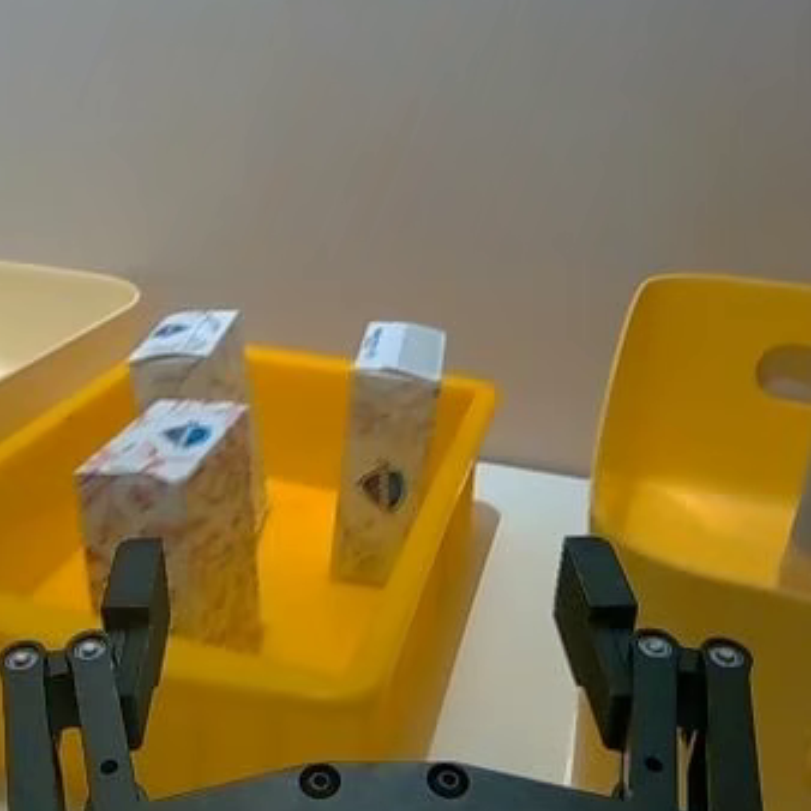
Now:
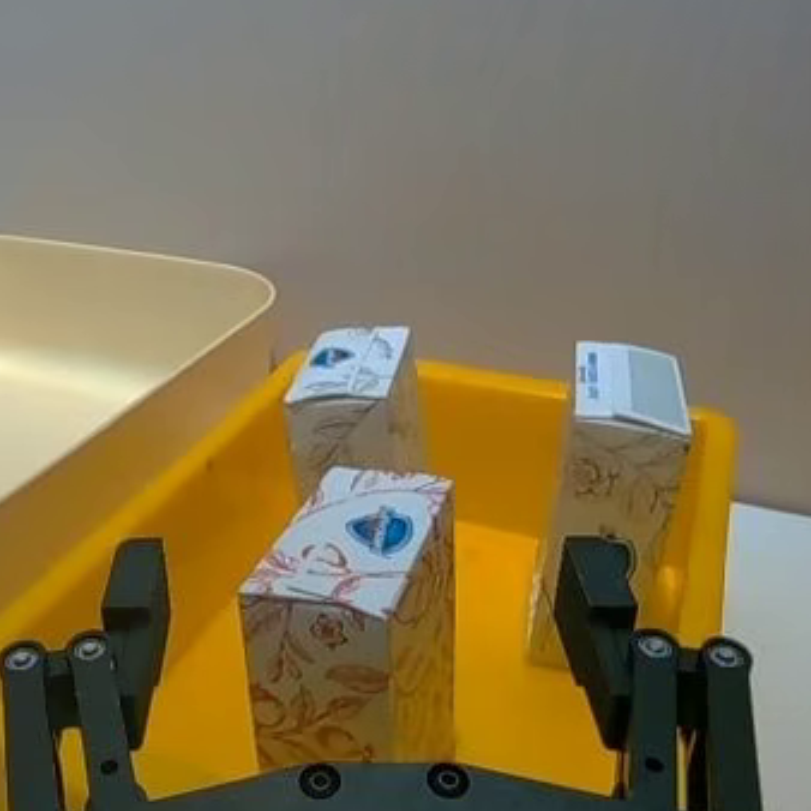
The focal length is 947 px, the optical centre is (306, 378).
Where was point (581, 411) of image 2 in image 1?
[359, 365]
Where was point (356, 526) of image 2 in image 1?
[168, 433]
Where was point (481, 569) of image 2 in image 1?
[303, 516]
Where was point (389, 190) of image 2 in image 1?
[236, 210]
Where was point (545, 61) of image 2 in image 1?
[356, 104]
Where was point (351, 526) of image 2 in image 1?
[165, 433]
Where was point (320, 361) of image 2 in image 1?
[161, 333]
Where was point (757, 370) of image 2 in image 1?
[530, 357]
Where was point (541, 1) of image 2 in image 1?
[351, 57]
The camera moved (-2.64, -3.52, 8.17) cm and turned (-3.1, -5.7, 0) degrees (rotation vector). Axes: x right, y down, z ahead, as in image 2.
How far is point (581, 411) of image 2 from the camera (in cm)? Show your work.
Same point in image 1: (359, 365)
Lens distortion: small
With the camera's turn undone = (359, 365) rotated by (3.1, 5.7, 0) degrees = (455, 313)
Disparity in x = 455 − 581 = -126 px
Pixels from centre = 455 − 306 = 149 px
Depth = (focal length × move right − pixels from centre × move ahead) / disparity = (947 × (-2.64) − 149 × 8.17) / (-126) = (-2500.08 − 1217.33) / (-126) = -3717.41 / (-126) = 29.5 cm
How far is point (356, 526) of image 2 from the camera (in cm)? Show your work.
Same point in image 1: (168, 433)
Lens distortion: small
With the camera's turn undone = (168, 433) rotated by (3.1, 5.7, 0) degrees = (263, 381)
Disparity in y = 381 − 526 = -145 px
Pixels from centre = 381 − 378 = 3 px
Depth = (focal length × move down − pixels from centre × move ahead) / disparity = (947 × (-3.52) − 3 × 8.17) / (-145) = (-3333.44 − 24.51) / (-145) = -3357.95 / (-145) = 23.2 cm
